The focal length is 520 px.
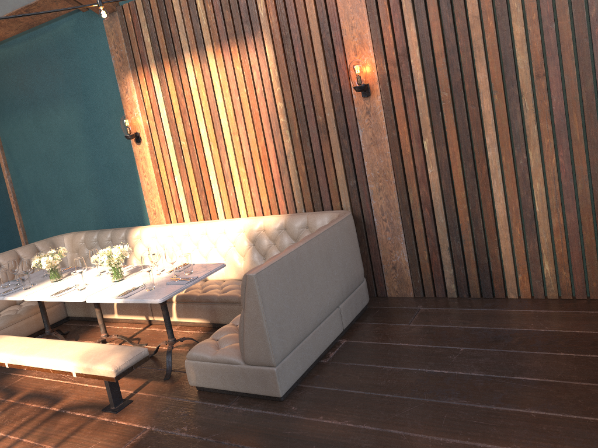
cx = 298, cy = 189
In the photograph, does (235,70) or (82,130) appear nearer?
(235,70)

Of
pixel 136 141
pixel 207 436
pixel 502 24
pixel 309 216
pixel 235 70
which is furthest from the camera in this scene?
pixel 136 141

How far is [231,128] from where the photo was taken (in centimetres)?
510

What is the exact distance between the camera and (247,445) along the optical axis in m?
2.87

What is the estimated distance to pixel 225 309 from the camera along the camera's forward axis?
180 inches

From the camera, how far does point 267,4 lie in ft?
15.2

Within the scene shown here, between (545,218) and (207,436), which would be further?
(545,218)

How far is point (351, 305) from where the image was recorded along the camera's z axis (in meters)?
4.17

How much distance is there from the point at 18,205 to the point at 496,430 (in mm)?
6783

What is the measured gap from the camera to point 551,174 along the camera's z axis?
149 inches

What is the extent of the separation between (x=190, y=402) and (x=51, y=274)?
2.09m

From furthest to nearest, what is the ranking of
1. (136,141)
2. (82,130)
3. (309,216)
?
(82,130) → (136,141) → (309,216)

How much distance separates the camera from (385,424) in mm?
2826

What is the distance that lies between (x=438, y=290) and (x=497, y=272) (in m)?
0.52

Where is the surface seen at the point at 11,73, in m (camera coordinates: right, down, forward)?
(-3.72, -1.49, 6.68)

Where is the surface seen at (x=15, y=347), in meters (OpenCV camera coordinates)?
(-2.20, 1.23, 4.00)

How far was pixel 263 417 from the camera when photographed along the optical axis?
311cm

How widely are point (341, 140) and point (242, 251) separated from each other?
145cm

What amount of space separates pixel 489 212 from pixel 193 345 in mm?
2692

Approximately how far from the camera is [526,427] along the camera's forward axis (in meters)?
2.58

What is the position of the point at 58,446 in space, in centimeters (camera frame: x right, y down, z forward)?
(-150, 161, 323)

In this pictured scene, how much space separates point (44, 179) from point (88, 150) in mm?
1011

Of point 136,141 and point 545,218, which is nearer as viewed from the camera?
point 545,218
